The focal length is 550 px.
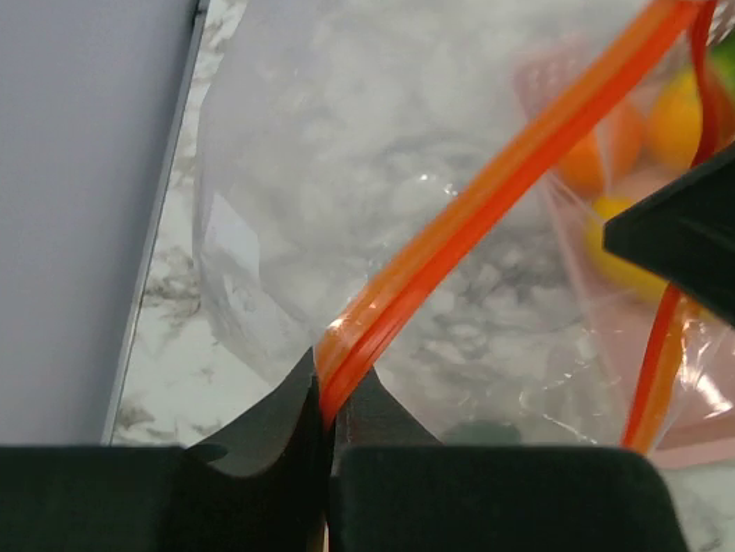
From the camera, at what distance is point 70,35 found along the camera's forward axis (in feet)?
1.55

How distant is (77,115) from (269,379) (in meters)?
0.29

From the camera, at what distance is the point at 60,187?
1.562 ft

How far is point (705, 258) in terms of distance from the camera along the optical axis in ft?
0.54

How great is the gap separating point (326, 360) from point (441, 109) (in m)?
0.43

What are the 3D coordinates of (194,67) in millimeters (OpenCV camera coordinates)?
(-189, -226, 592)

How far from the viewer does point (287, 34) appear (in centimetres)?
56.9

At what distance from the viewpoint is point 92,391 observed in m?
0.53

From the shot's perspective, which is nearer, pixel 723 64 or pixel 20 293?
pixel 723 64

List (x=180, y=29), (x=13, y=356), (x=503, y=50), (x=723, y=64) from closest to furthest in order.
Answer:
(x=723, y=64)
(x=13, y=356)
(x=503, y=50)
(x=180, y=29)

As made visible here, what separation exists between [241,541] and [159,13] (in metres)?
0.64

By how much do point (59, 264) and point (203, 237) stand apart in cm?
12.9

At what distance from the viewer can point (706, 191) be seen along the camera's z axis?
0.517ft

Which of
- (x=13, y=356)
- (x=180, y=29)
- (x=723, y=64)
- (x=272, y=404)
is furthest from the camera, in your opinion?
(x=180, y=29)

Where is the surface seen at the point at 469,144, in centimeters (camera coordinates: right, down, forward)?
(9.0, -11.6, 48.4)

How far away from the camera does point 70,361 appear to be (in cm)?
49.8

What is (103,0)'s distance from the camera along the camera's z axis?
1.654 feet

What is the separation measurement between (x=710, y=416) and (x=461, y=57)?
1.185 feet

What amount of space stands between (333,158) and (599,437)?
1.074 ft

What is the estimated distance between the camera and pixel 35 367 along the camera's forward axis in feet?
1.52

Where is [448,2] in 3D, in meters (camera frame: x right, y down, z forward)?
(0.079, -0.264, 0.528)

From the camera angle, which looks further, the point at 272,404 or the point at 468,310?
the point at 468,310
